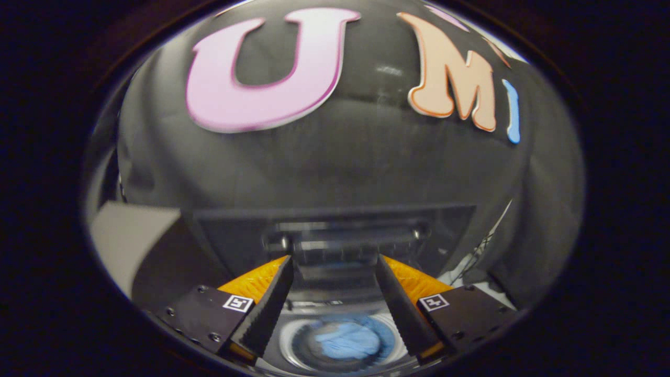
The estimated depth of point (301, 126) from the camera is 23.4 cm.
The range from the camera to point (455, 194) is 37.0 cm.
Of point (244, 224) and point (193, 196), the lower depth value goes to point (244, 224).
